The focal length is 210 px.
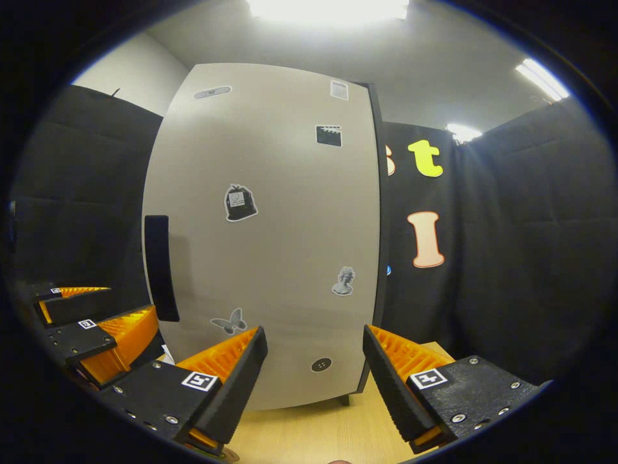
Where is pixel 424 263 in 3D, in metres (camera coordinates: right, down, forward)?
(0.549, 0.166, 0.864)

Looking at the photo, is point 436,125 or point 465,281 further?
point 436,125

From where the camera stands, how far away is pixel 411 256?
0.877 m

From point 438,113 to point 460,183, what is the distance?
683 mm

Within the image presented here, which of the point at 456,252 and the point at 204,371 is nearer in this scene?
the point at 204,371

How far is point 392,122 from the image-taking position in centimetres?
115.4

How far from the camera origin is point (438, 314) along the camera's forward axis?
808mm

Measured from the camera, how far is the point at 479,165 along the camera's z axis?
32.61 inches

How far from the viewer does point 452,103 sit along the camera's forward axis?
943 millimetres

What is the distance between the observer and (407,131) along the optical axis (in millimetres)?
1113

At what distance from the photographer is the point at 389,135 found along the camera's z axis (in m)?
1.108

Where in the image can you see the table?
(313, 437)

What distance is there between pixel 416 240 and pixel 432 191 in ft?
1.115

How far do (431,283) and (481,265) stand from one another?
0.290 metres

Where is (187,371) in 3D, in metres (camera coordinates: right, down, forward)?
(-0.057, 0.072, 0.062)

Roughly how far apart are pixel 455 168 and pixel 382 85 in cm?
84.4

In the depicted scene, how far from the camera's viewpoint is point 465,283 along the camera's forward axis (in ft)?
2.603

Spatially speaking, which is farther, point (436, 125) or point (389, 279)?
point (436, 125)

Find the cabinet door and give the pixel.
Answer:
(268, 238)
